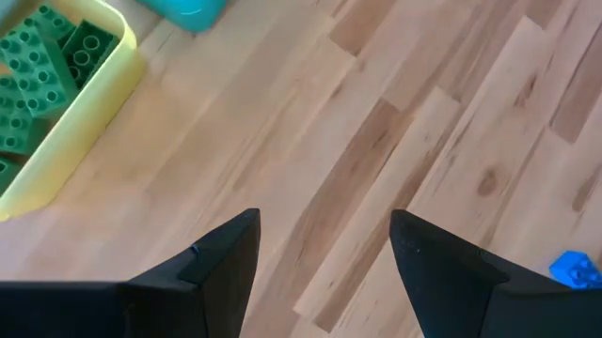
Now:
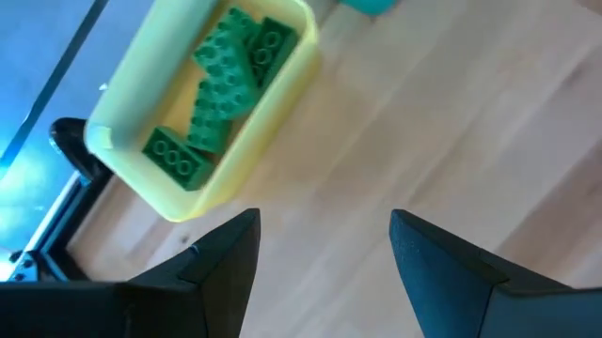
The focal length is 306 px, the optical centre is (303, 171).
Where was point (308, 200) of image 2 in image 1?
[137, 197]
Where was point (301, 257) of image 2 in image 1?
[131, 253]
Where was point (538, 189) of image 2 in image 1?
[322, 173]
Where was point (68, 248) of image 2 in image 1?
out of view
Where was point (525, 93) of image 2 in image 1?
[309, 104]
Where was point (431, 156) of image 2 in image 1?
[246, 152]
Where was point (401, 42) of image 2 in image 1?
[218, 59]
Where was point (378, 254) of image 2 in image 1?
hidden
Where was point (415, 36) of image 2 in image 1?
[229, 55]
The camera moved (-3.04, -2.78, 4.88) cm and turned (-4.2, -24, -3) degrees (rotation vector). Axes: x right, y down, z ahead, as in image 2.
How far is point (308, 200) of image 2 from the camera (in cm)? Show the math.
Match in image 1: (137, 197)
Lens distortion: small
Without the rotation = (137, 197) rotated by (4.2, 24, 3) degrees = (279, 168)
Disparity in y = 168 - 200 = -32 px
Pixels from centre = 168 - 171 = -3 px
Depth = (focal length * move down - pixels from centre * move ahead) / disparity = (306 * (-2.78) - (-3) * 4.88) / (-32) = (-850.68 - (-14.64)) / (-32) = -836.04 / (-32) = 26.1 cm
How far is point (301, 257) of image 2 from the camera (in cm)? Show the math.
Match in image 1: (131, 253)
Lens distortion: small
Without the rotation = (131, 253) rotated by (4.2, 24, 3) degrees = (273, 216)
Disparity in y = 216 - 257 = -41 px
Pixels from centre = 216 - 171 = 45 px
Depth = (focal length * move down - pixels from centre * move ahead) / disparity = (306 * (-2.78) - 45 * 4.88) / (-41) = (-850.68 - 219.6) / (-41) = -1070.28 / (-41) = 26.1 cm
